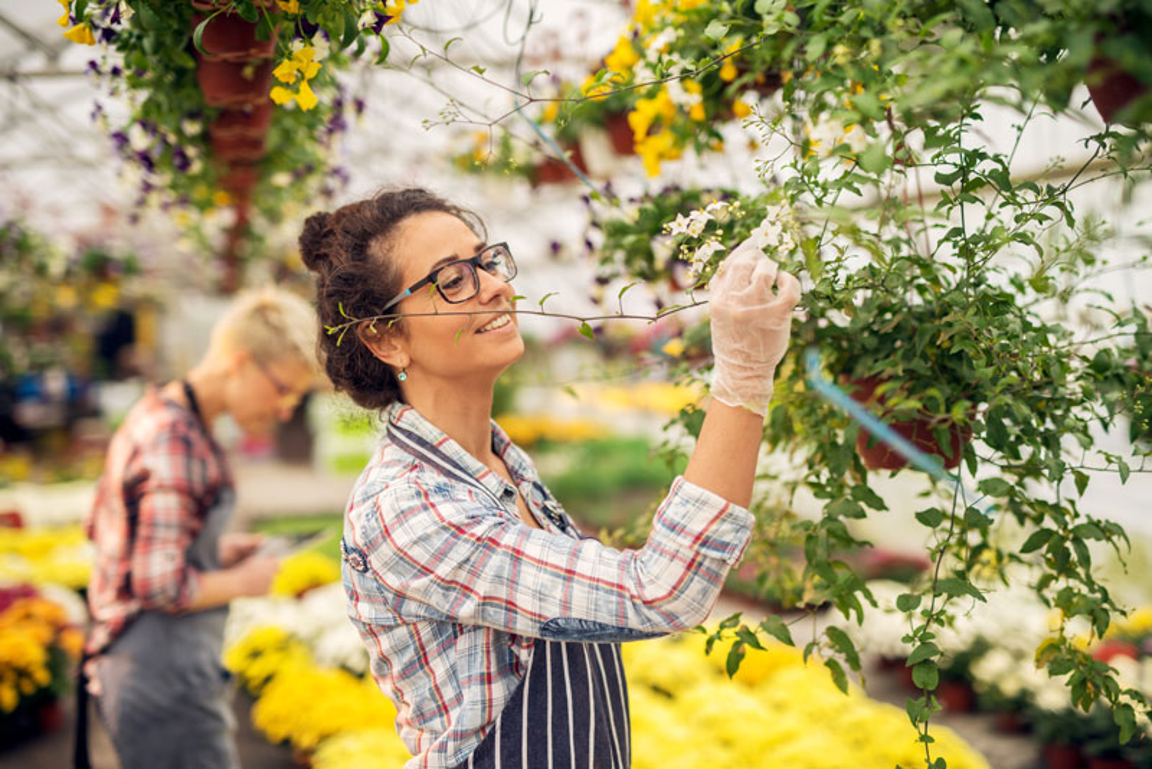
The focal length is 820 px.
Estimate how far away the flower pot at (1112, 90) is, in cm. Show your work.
Endpoints: (1090, 61), (1128, 105)
Real span ~ 4.9 cm
Span in the image = sqrt((1128 - 1090)**2 + (105 - 61)**2) = 58 px
Distance = focal length * real span / span in the image = 820 * 4.9 / 58 = 69.3 cm
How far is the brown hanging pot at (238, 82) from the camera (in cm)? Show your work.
Endpoints: (197, 79), (271, 79)
Real span ~ 13.9 cm
Span in the image = 271 - 197 = 74 px
Distance = focal length * real span / span in the image = 820 * 13.9 / 74 = 154.0 cm
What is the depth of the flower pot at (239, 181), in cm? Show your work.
Endpoints: (220, 179), (258, 179)
Real span ~ 11.6 cm
Span in the image = 258 - 220 = 38 px
Distance = focal length * real span / span in the image = 820 * 11.6 / 38 = 250.3 cm
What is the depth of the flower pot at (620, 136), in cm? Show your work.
Endpoints: (613, 112), (627, 156)
Real span ~ 13.8 cm
Span in the image = sqrt((627 - 613)**2 + (156 - 112)**2) = 46 px
Distance = focal length * real span / span in the image = 820 * 13.8 / 46 = 246.0 cm
